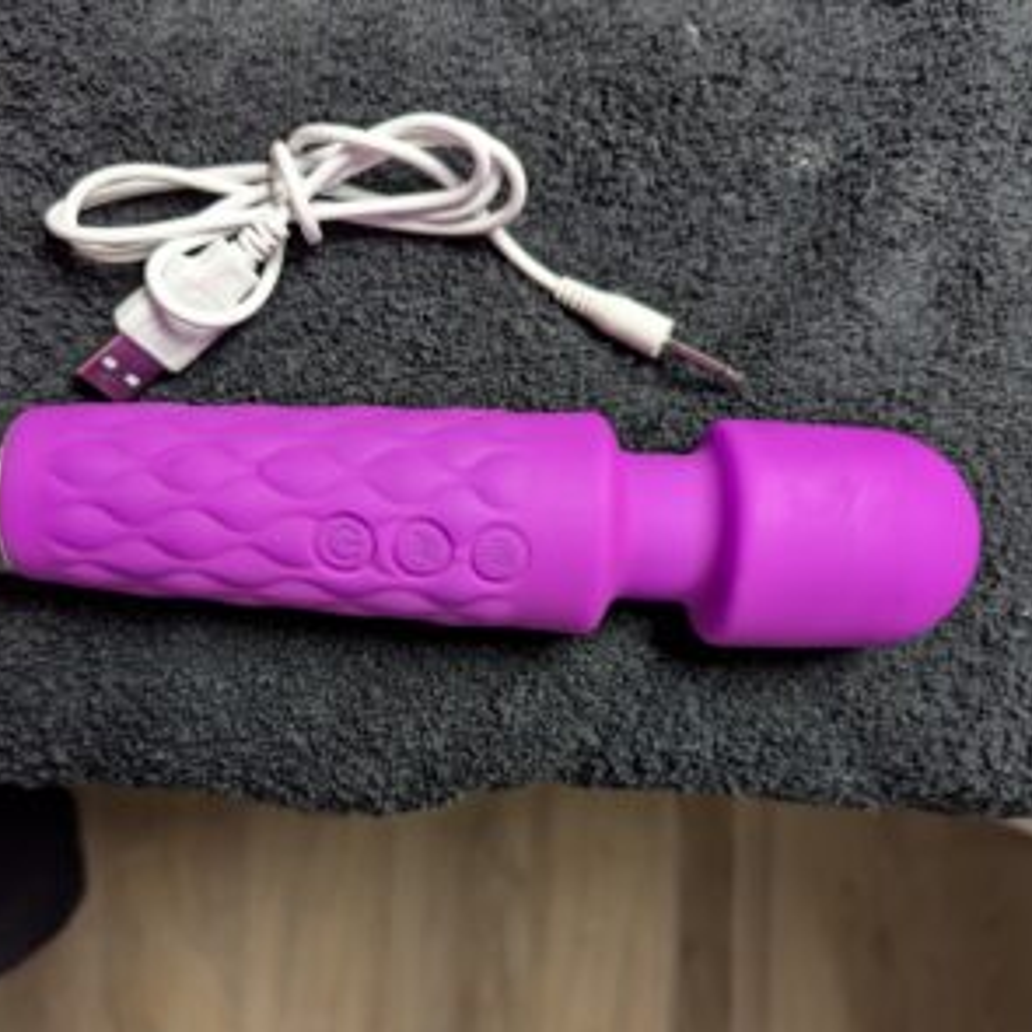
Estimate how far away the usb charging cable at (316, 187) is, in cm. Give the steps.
Opposite edges: (79, 378), (732, 365)
Physical size ≈ 13.8 cm
Apparent size = sqrt((732 - 79)^2 + (378 - 365)^2) = 653 px
Focal length ≈ 970 px
Distance = focal length * physical size / apparent size = 970 * 13.8 / 653 = 20.5 cm
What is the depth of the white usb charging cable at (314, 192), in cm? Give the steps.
Opposite edges: (80, 376), (727, 363)
Physical size ≈ 13.7 cm
Apparent size = sqrt((727 - 80)^2 + (376 - 363)^2) = 647 px
Distance = focal length * physical size / apparent size = 970 * 13.7 / 647 = 20.5 cm
